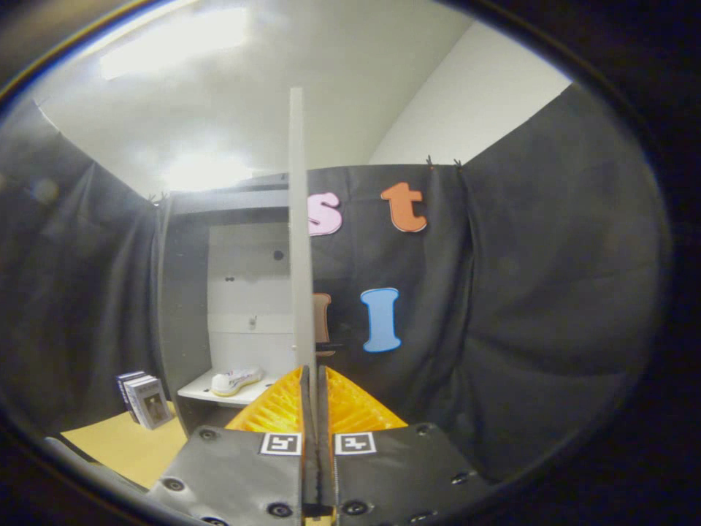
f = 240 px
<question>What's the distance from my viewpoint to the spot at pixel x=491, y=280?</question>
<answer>about 33.8 inches</answer>
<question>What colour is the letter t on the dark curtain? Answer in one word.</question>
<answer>Orange</answer>
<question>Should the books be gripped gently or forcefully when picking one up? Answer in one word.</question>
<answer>Gently</answer>
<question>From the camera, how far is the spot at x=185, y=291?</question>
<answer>about 21.8 inches</answer>
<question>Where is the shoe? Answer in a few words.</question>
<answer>On the cabinet shelf</answer>
